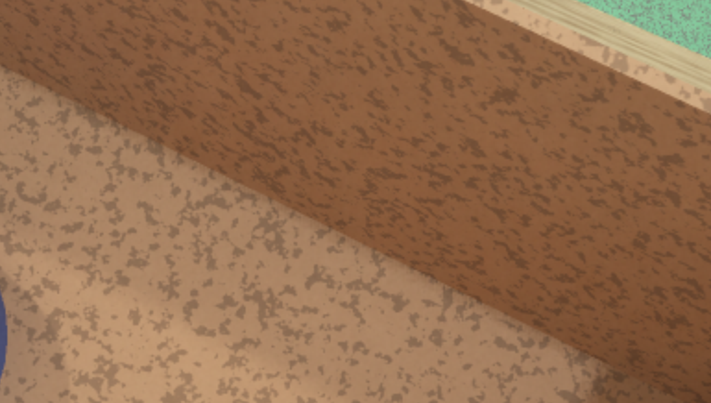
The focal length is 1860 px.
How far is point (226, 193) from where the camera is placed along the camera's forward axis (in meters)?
0.602

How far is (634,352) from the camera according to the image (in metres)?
0.565

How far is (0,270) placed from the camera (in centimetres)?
58.8

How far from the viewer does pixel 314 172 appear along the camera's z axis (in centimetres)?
56.8

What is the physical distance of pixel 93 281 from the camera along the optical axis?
0.588 m

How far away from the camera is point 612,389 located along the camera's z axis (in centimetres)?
58.0

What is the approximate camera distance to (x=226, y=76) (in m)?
0.541

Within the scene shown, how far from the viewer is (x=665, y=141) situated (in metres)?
0.452
